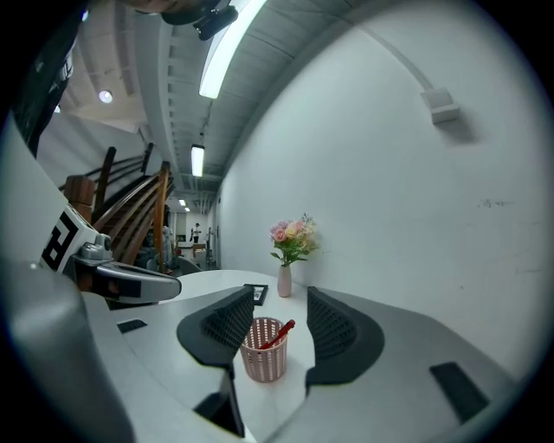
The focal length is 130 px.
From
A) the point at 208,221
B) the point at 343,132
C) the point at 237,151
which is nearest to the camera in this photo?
the point at 343,132

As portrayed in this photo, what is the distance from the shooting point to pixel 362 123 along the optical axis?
356 millimetres

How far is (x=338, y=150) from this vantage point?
45.3cm

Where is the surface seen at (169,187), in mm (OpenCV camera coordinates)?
(-2936, -960, 2849)

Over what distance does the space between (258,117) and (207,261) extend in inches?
160.44

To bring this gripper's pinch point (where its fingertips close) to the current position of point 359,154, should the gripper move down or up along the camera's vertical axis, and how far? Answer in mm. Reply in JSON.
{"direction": "up", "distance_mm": 289}

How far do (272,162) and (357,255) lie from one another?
2.690ft

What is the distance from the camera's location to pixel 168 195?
2.912 m

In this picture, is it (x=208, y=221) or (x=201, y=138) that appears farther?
(x=208, y=221)

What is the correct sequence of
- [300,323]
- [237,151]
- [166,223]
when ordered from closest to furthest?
1. [300,323]
2. [237,151]
3. [166,223]

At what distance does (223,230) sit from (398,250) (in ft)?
8.567

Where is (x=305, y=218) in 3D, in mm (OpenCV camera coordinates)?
(114, -19, 540)

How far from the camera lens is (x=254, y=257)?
109.6cm

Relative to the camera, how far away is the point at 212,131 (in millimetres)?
1804

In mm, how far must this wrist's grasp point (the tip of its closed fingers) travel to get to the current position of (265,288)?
505

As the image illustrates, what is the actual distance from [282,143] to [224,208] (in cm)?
201.5

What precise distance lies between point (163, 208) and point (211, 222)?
5.560 feet

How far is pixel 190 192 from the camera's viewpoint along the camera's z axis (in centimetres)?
355.3

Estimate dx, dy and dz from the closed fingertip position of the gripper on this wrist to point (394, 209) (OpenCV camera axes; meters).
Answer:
(0.329, -0.090, 0.188)

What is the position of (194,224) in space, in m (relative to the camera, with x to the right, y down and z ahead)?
(-2.720, 0.047, 3.798)

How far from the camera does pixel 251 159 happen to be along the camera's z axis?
1309 mm

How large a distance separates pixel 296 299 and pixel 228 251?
183.2 cm

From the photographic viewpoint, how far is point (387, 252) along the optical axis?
12.02 inches

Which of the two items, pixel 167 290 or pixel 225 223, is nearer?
pixel 167 290

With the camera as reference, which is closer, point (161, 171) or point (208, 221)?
point (161, 171)

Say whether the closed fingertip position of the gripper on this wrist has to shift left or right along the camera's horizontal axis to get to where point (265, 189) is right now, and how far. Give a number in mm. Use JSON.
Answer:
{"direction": "left", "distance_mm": 95}

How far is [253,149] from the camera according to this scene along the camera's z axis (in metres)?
1.299
